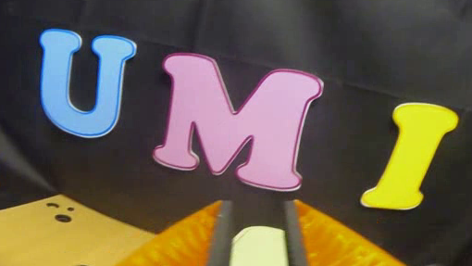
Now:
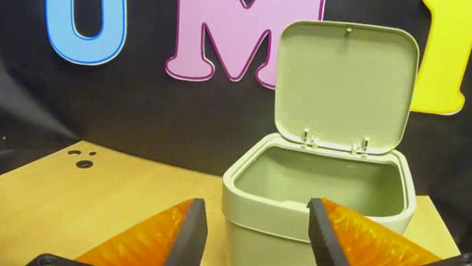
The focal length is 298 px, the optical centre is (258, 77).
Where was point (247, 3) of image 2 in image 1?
[235, 109]
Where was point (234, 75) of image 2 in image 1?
[216, 169]
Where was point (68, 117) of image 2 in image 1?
[49, 172]
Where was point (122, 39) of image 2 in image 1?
[114, 120]
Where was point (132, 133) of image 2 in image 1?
[112, 202]
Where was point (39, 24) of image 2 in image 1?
[33, 85]
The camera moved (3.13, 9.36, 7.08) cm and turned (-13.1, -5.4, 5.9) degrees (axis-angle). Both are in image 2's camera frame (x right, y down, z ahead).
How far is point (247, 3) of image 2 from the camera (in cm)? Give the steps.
In image 1: (235, 109)
Lens distortion: too large to triangulate
Estimated depth: about 56.8 cm
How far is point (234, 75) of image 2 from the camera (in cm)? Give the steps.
In image 1: (216, 169)
Lens distortion: too large to triangulate
Estimated depth: about 62.5 cm
